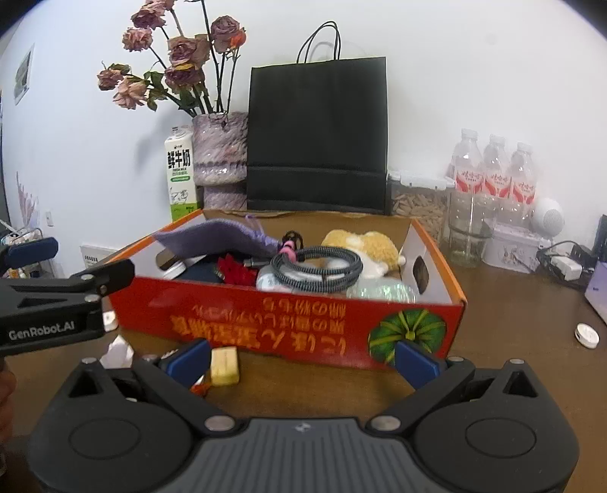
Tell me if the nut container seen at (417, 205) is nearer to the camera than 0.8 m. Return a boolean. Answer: true
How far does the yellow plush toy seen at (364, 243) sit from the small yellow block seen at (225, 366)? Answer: 0.218 m
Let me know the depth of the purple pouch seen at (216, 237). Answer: 0.296 m
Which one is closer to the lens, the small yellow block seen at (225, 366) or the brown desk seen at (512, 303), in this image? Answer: the small yellow block
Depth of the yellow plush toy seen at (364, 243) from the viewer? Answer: 0.339 m
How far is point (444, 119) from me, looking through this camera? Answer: 0.450 m
